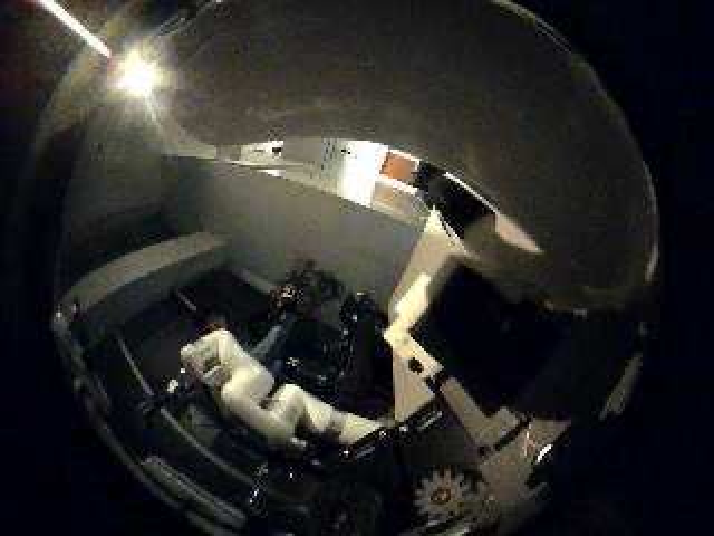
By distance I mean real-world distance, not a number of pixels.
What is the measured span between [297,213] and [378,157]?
4376 mm

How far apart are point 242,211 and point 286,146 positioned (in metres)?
2.702

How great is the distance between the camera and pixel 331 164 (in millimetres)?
4277

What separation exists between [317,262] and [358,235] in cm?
73.6

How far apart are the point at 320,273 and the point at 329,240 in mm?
507

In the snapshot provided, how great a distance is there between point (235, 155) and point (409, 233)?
10.712 feet

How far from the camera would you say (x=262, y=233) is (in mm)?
2487

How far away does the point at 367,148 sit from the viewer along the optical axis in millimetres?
4913

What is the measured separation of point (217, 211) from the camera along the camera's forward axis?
2581mm

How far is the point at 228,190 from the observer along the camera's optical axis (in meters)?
2.334

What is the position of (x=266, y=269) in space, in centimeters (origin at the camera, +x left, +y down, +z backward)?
(154.3, 7.8, -278.1)

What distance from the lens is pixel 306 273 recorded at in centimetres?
242.0

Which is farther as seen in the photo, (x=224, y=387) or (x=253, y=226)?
(x=253, y=226)

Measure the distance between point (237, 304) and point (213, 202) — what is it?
2026 millimetres

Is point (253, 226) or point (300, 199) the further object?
point (253, 226)

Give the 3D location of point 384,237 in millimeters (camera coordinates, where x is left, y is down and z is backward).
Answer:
(-371, -325, -2017)

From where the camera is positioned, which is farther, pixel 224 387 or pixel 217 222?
pixel 217 222

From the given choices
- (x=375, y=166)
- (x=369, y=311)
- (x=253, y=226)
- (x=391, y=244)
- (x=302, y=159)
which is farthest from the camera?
(x=375, y=166)

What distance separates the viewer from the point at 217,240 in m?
2.809

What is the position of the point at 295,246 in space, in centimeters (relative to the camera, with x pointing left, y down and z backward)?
(86.4, -26.4, -241.2)

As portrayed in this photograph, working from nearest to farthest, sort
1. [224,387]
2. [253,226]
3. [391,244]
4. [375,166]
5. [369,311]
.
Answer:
[224,387]
[369,311]
[391,244]
[253,226]
[375,166]

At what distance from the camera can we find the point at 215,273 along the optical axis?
9.484 ft

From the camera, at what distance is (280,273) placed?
2723mm
